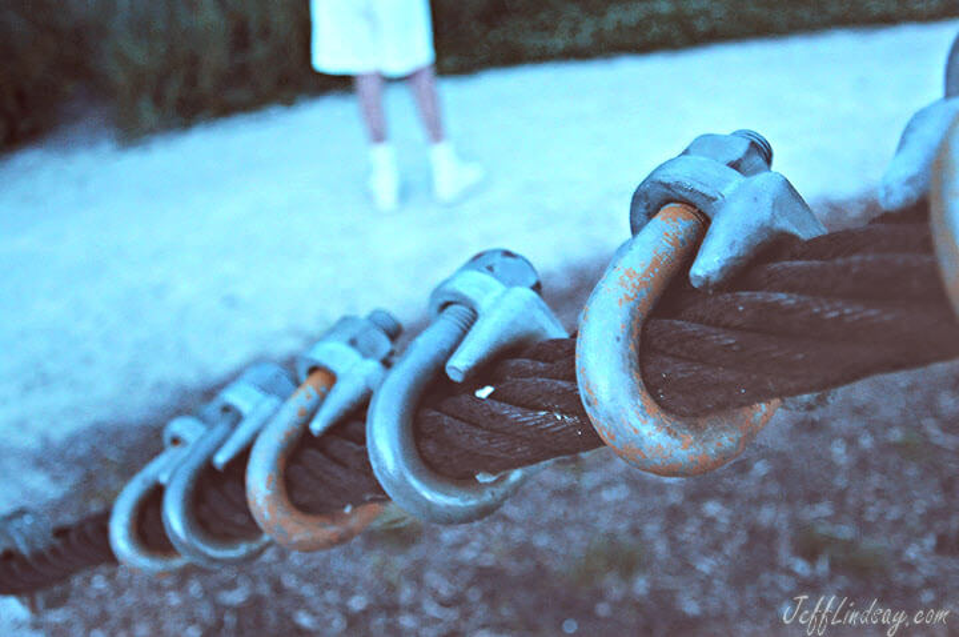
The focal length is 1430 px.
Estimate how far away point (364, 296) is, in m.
3.64
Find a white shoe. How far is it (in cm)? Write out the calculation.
Pixel: (384, 177)
Endpoints: (381, 143), (386, 211)
Size in pixels = sqrt((386 - 381)^2 + (211 - 143)^2) = 68 px
Real size: about 20.0 cm
Distance = focal length * real size / size in pixels = 1430 * 20.0 / 68 = 420.6 cm
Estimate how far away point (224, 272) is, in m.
3.99
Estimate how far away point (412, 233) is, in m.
3.99
